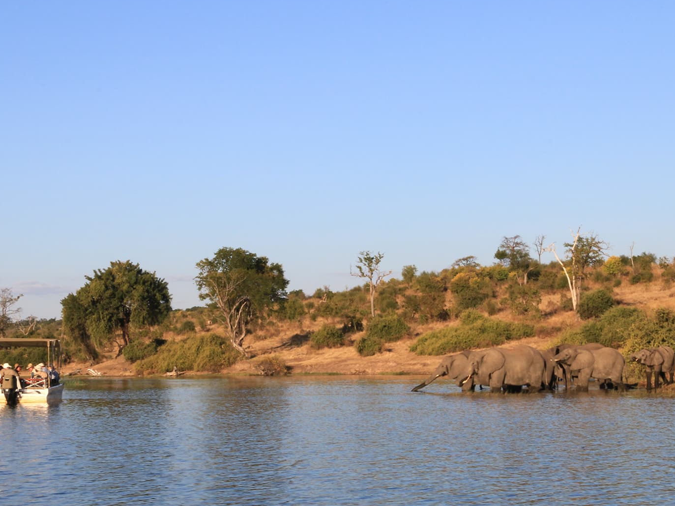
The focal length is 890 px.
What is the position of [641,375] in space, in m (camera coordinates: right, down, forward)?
(14.25, 5.75, 42.56)

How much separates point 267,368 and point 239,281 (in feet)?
38.4

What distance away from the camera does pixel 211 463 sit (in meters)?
22.1

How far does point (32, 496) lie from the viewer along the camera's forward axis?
17920mm

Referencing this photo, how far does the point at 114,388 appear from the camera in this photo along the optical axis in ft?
183

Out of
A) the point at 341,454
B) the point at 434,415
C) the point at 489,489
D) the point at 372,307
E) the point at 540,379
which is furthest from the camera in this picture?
the point at 372,307

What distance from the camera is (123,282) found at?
78814 millimetres

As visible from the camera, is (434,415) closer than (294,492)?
No

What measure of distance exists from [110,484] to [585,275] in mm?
64678

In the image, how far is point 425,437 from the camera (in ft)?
85.3

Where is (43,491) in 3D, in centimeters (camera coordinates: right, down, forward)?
(-624, 507, 1846)

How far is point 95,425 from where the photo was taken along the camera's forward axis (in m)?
31.7

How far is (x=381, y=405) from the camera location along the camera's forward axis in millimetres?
36749

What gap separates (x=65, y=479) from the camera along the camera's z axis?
19972 mm

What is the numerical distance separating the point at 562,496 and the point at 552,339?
4021cm

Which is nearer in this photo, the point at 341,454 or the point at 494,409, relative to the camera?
the point at 341,454

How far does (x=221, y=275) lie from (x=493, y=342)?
2498cm

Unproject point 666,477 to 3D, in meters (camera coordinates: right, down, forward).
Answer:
(6.84, 4.70, 18.90)

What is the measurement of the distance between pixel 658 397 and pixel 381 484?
68.3 ft

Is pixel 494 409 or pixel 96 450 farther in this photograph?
pixel 494 409

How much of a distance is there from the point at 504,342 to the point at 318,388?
16314 mm

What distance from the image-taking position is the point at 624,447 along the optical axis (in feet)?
75.2

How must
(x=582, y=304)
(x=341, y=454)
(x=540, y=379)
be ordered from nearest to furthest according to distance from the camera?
(x=341, y=454)
(x=540, y=379)
(x=582, y=304)
